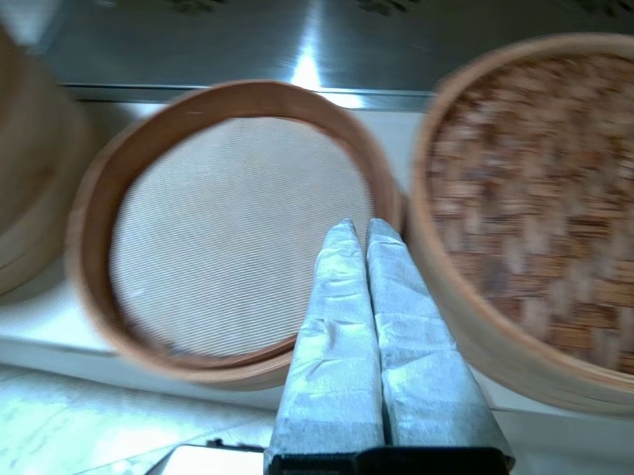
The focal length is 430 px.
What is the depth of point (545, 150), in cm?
29.5
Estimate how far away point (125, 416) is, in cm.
150.8
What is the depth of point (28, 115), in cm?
36.6
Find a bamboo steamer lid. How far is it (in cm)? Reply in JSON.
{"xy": [582, 198], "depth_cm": 27.6}
